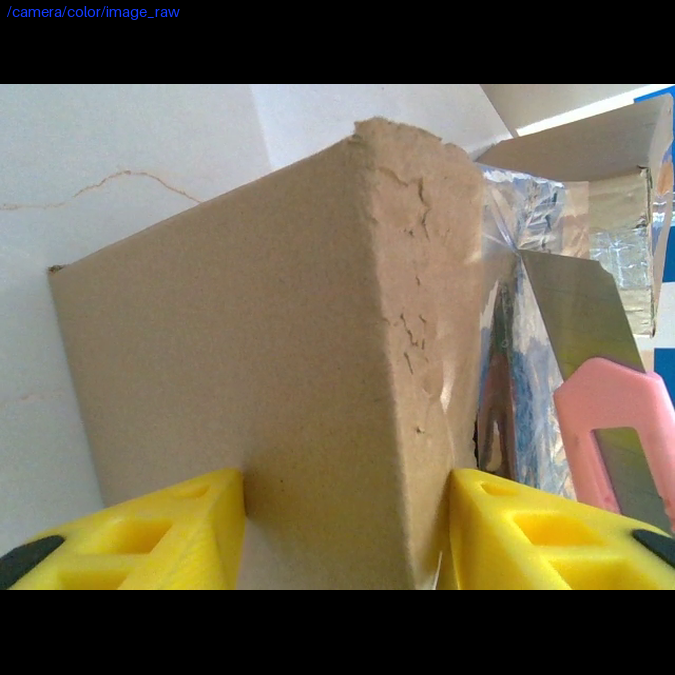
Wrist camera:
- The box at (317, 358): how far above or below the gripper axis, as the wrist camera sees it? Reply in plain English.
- Moving 3.7 centimeters up aligns it.
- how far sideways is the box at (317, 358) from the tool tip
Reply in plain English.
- 0.5 centimeters left.
